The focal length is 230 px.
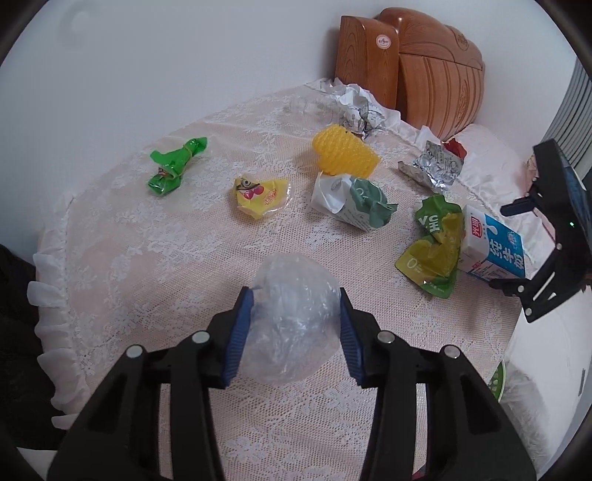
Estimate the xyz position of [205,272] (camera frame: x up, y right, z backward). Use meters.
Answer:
(-0.030, -0.084, -0.211)

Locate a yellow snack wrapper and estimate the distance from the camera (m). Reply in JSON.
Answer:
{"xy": [261, 194], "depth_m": 0.225}

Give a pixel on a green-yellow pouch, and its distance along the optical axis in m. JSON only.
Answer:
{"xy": [437, 244], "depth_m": 0.193}

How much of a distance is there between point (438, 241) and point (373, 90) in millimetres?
397

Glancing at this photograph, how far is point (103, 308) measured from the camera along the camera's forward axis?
18.4 cm

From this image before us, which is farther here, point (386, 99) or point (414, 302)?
point (386, 99)

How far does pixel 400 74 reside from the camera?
0.41m

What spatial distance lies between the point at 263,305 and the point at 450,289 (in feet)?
0.59

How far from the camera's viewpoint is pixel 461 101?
662mm

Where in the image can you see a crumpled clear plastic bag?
(292, 326)

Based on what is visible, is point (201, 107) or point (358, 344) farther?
point (201, 107)

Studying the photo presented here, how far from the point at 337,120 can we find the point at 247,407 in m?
0.41

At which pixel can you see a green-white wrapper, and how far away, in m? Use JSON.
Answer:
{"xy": [355, 204], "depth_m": 0.209}

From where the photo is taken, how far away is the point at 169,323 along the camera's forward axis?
184 mm

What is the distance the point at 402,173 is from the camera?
0.929 ft

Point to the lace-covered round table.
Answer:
(148, 278)

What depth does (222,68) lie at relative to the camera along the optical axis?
12.13 inches

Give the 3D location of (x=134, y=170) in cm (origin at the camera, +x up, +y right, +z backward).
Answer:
(11.5, -25.4, -29.3)

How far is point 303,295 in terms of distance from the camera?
11.5 cm

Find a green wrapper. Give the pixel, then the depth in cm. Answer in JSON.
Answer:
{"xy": [176, 165], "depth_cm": 24.6}

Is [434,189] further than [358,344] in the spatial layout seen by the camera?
Yes

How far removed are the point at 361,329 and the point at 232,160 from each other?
0.911ft

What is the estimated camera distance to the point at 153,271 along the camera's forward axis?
0.21 m
